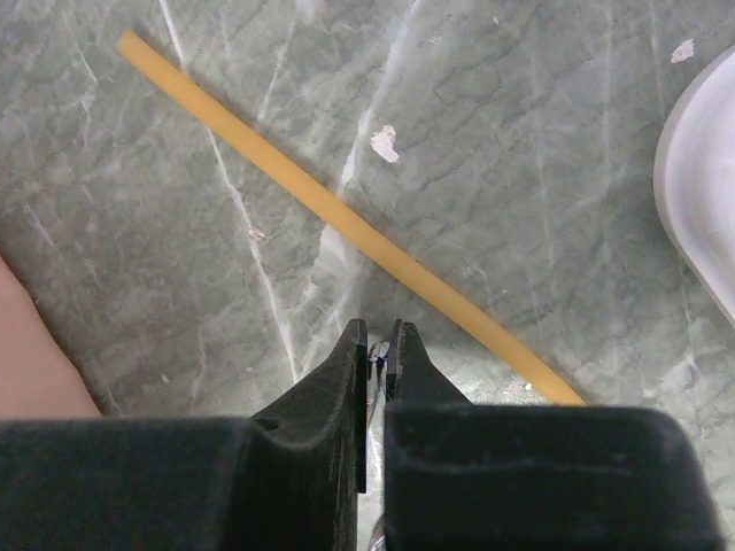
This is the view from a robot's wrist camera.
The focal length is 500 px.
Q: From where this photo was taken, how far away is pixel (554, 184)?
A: 12.8 centimetres
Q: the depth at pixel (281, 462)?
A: 4.4 centimetres
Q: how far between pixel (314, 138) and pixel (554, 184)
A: 6.8 centimetres
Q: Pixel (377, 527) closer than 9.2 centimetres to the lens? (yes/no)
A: yes
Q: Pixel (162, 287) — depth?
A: 17.2 centimetres
